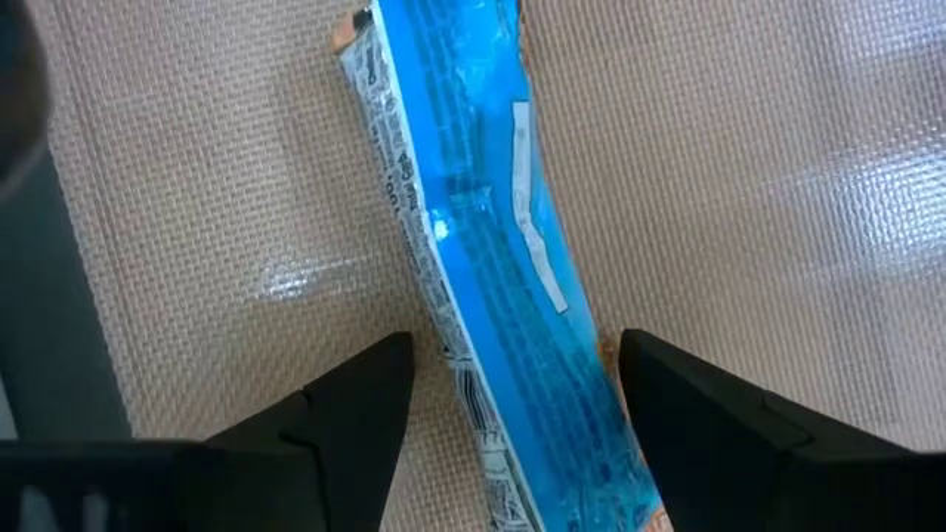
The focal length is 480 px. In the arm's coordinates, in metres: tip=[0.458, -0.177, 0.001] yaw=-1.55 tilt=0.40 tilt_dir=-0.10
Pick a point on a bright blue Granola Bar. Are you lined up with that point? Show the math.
Bright blue Granola Bar: pixel (481, 251)
Going straight down, the gripper lands at: (520, 354)
Error right in the picture ≈ -0.011 m
Error up in the picture ≈ 0.021 m
Picture right, in the arm's axes = (cos(yaw), sin(yaw)) = (cos(-1.55), sin(-1.55)) = (0.021, -1.000)
Picture up, in the arm's axes = (-sin(yaw), cos(yaw)) = (1.000, 0.021)
Move = error right × picture right + error up × picture up = -0.011 × (0.021, -1.000) + 0.021 × (1.000, 0.021) = (0.021, 0.011) m
Target = tip + move = (0.458, -0.177) + (0.021, 0.011) = (0.479, -0.166) m
Distance to move = √(0.021² + 0.011²) = 0.024 m
Lined up (within 0.02 m)? 0.024 ≥ 0.02, so no
